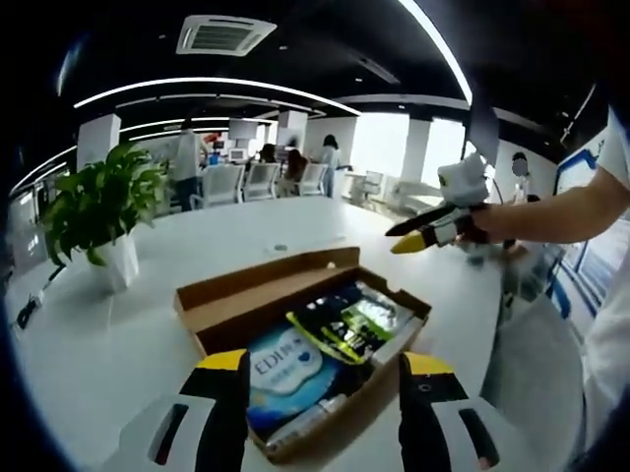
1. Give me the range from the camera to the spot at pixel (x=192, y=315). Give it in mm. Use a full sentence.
The depth of the spot at pixel (x=192, y=315) is 257 mm.
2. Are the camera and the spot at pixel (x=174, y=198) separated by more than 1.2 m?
Yep
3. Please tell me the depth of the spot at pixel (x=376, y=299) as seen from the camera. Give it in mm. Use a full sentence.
The spot at pixel (x=376, y=299) sits 328 mm from the camera.
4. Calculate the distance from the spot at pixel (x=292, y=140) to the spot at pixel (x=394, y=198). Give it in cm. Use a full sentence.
The estimated distance from the spot at pixel (x=394, y=198) to the spot at pixel (x=292, y=140) is 263.0 cm.
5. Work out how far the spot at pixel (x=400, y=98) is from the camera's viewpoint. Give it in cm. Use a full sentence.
The z-distance from the camera to the spot at pixel (x=400, y=98) is 305.1 cm.
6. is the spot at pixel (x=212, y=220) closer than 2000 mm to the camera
Yep
